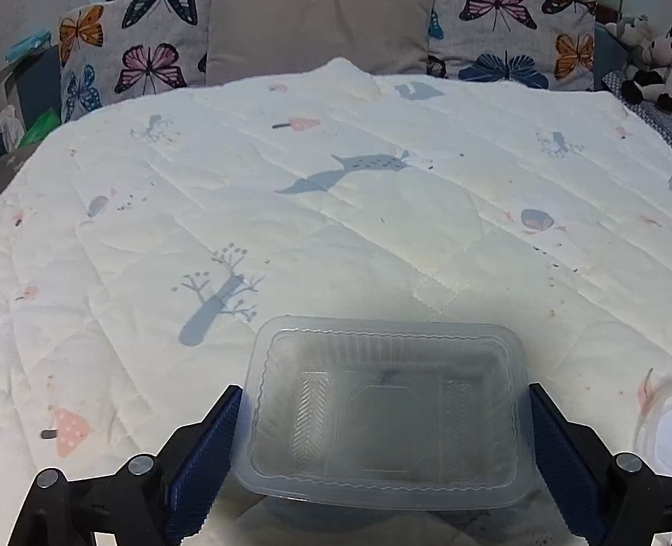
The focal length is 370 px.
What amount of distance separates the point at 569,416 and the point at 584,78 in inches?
45.39

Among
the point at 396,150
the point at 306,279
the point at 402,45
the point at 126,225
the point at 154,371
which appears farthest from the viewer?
the point at 402,45

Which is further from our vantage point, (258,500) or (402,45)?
(402,45)

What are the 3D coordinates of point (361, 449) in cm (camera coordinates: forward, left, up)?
(11.1, -0.7, -5.8)

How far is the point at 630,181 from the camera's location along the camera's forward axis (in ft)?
0.81

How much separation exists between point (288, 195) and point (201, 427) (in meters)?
0.16

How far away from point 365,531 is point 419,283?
11.8 cm

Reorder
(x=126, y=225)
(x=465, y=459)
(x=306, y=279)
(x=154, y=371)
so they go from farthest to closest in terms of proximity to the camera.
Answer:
(x=126, y=225) → (x=306, y=279) → (x=154, y=371) → (x=465, y=459)

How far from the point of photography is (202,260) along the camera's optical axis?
0.20 m

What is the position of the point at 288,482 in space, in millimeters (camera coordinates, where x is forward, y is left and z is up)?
(94, 15, -60)

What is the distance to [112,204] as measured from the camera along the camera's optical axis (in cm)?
23.6

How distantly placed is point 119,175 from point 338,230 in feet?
0.65

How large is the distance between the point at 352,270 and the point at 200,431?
0.389 feet

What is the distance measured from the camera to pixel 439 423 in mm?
111

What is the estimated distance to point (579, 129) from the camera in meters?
0.30

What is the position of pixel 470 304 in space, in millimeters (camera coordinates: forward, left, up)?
(172, -65, -15)

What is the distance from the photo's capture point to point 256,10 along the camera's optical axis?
75.0cm

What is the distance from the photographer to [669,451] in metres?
0.11

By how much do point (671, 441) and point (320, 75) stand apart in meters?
0.41

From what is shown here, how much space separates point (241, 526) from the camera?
0.11 meters

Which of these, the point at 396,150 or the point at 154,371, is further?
the point at 396,150

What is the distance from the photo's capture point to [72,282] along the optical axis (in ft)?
0.63

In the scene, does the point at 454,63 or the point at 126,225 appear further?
the point at 454,63
